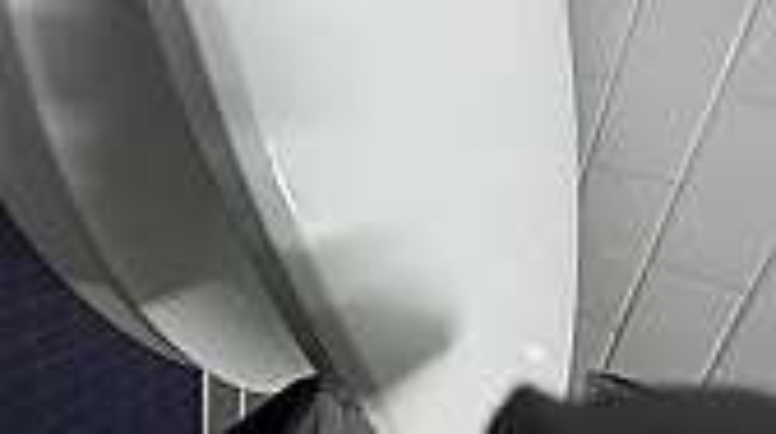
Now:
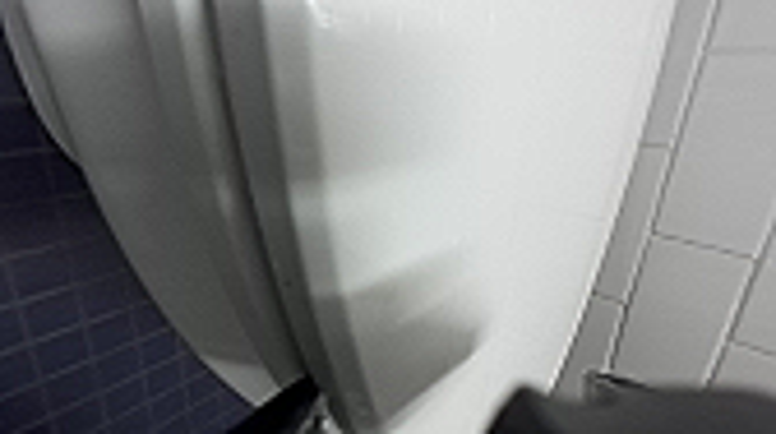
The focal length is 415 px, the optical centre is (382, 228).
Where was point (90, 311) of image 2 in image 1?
out of view
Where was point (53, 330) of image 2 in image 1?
out of view
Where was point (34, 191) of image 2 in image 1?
out of view
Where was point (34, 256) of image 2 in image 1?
out of view
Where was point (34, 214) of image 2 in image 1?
out of view
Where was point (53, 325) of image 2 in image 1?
out of view
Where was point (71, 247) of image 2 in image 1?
out of view
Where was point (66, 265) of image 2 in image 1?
out of view
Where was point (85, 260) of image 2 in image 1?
out of view
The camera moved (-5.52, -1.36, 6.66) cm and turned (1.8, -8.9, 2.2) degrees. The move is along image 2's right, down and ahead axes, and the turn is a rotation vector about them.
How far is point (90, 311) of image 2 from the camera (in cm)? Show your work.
Match in image 1: out of view, so can't triangulate
Depth by eye: about 50.3 cm
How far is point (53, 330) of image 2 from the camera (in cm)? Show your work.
Match in image 1: out of view, so can't triangulate
Depth by eye: about 47.8 cm
